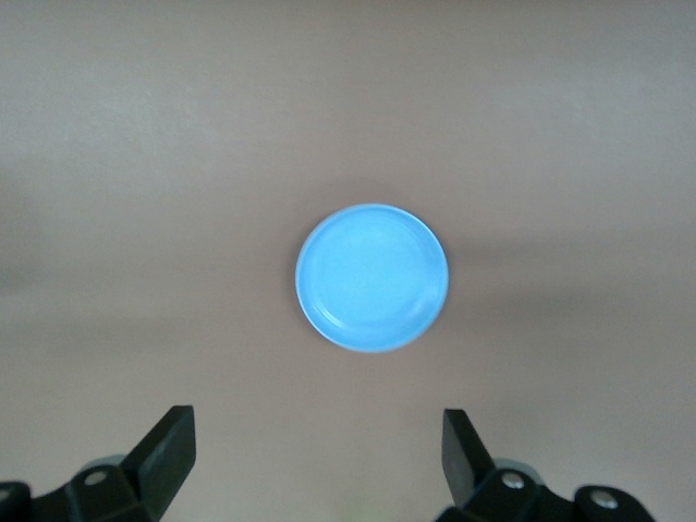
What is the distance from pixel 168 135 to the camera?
53.2 cm

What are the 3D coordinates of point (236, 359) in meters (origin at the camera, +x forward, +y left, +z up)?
(0.594, 0.157, -0.138)

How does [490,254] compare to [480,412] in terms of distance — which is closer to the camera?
[490,254]

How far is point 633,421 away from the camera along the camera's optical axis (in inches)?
24.52

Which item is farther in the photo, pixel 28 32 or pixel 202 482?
pixel 202 482

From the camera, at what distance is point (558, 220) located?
0.562 meters

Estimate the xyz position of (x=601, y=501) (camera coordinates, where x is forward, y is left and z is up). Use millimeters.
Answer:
(93, -57, -54)

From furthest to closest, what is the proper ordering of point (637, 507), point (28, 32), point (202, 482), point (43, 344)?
point (202, 482), point (43, 344), point (28, 32), point (637, 507)

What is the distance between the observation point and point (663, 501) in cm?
65.0

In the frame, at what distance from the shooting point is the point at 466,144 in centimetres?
54.1

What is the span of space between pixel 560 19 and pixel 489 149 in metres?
0.175

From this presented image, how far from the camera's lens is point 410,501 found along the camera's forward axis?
64.7 cm

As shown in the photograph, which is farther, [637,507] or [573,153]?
[573,153]

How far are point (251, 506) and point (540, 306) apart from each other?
527 millimetres

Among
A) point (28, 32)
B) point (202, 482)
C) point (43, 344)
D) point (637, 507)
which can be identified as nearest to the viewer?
point (637, 507)

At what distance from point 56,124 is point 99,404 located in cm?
38.7

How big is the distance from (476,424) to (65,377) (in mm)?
598

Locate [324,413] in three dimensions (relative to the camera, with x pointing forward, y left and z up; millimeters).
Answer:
(614, 35, -223)

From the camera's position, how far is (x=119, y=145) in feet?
1.751

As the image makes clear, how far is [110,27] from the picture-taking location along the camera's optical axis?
1.659 ft

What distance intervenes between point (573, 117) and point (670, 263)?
24.8 centimetres

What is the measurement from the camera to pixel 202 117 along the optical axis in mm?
528

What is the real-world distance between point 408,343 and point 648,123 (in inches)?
16.78
